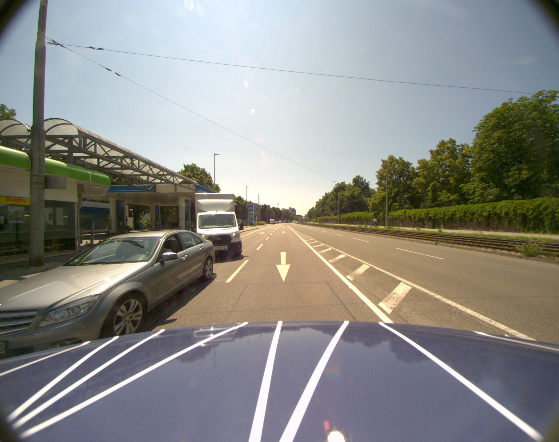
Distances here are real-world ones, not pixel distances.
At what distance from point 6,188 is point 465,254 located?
1857cm

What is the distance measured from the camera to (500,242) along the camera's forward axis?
536 inches

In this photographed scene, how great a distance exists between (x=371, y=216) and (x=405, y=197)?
866cm

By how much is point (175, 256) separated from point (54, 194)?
28.7ft

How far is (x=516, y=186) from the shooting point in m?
20.0

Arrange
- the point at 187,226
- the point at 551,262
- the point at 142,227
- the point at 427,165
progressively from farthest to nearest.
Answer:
the point at 142,227
the point at 427,165
the point at 187,226
the point at 551,262

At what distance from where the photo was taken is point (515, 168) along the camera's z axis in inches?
768

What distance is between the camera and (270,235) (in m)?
22.3

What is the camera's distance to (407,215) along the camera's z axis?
108 ft

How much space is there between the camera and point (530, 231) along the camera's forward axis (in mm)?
16812

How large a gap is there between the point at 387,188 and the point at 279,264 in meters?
38.1

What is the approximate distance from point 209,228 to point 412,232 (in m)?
23.9

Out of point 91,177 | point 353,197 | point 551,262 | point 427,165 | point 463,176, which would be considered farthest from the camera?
point 353,197

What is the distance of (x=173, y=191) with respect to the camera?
2089 centimetres

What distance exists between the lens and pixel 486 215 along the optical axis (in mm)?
20174

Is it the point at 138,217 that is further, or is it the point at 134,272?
the point at 138,217

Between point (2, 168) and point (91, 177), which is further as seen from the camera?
point (91, 177)

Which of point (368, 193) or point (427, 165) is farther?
point (368, 193)

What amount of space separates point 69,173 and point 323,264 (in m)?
10.8

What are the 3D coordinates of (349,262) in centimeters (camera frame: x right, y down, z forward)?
(262, 151, 744)

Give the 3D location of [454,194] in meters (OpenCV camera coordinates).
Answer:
(30.23, -5.06, 34.20)

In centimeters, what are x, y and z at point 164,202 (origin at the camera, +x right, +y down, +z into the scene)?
(-1892, -330, 3194)

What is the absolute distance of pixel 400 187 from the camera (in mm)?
40688
